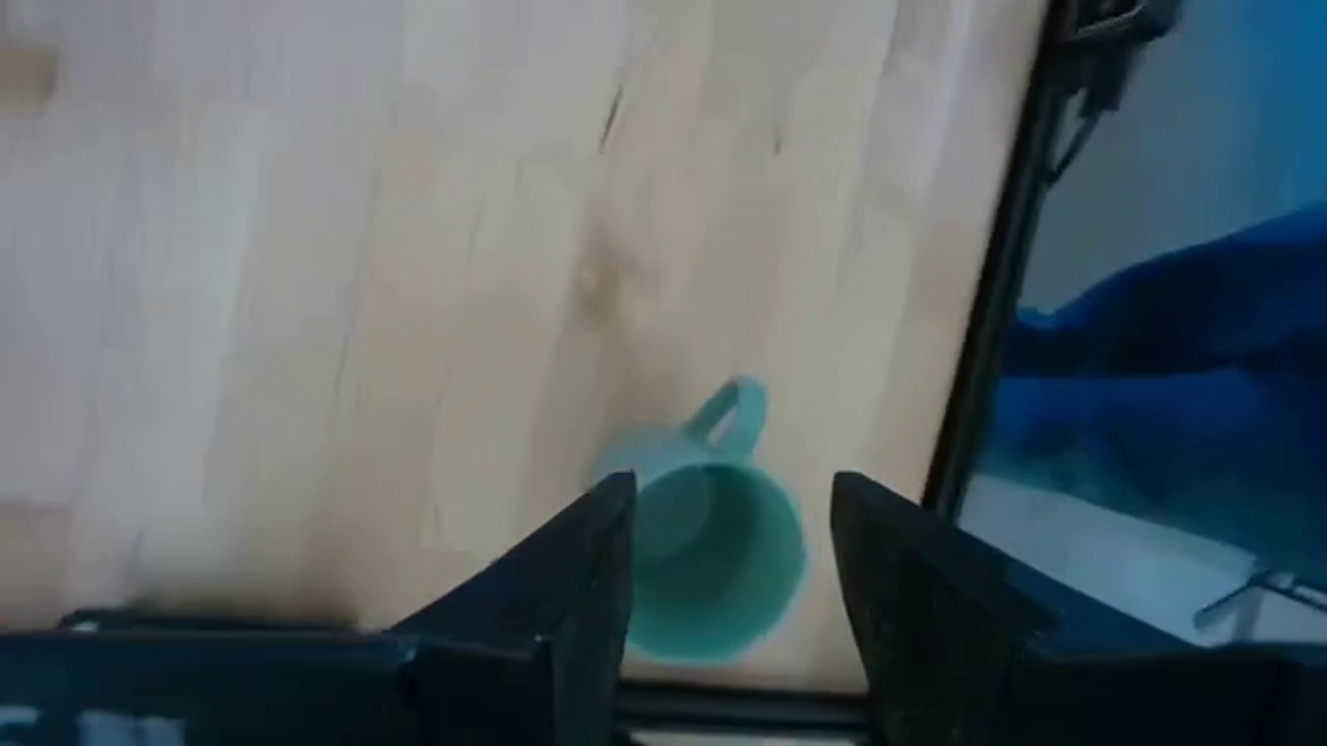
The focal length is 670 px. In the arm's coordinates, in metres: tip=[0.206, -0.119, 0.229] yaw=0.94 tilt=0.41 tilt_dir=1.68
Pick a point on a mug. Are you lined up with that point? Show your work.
Mug: pixel (706, 550)
Where the gripper would land: (546, 381)
Error right in the picture ≈ 0.076 m
Error up in the picture ≈ -0.087 m
Picture right, in the arm's axes = (cos(yaw), sin(yaw)) = (cos(0.94), sin(0.94)) = (0.590, 0.808)
Picture up, in the arm's axes = (-sin(yaw), cos(yaw)) = (-0.808, 0.590)
Move = error right * picture right + error up * picture up = 0.076 * (0.590, 0.808) + (-0.087) * (-0.808, 0.590) = (0.115, 0.010) m
Goal = tip + move = (0.206, -0.119) + (0.115, 0.010) = (0.321, -0.109) m
Length of the move = sqrt(0.115^2 + 0.010^2) = 0.115 m
Lined up (within 0.02 m)? 0.115 >= 0.02, so no
